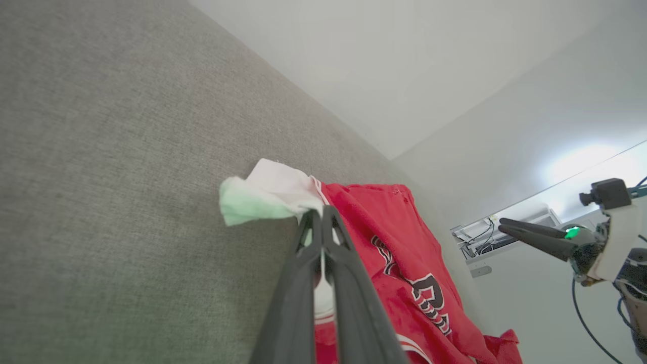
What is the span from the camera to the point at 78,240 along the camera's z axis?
110 mm

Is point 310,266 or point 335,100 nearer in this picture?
point 310,266

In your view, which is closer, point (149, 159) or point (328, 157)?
point (149, 159)

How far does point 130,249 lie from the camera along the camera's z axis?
0.12 metres

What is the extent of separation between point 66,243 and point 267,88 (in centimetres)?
22.9

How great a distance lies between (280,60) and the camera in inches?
21.39

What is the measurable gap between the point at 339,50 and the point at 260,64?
29.0 centimetres

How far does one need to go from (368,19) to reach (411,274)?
47.5 cm

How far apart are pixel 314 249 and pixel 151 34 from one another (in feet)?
0.78

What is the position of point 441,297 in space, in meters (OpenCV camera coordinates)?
(0.131, 0.135, 0.273)

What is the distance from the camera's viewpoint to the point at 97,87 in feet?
0.49

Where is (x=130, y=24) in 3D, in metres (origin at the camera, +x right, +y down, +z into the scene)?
(-0.155, -0.122, 0.195)

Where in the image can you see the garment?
(242, 207)

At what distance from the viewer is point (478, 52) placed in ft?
1.90

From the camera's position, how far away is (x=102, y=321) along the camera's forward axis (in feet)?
0.34

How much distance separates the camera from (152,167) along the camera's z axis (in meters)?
0.15

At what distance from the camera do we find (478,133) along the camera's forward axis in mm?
834

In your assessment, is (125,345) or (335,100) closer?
(125,345)
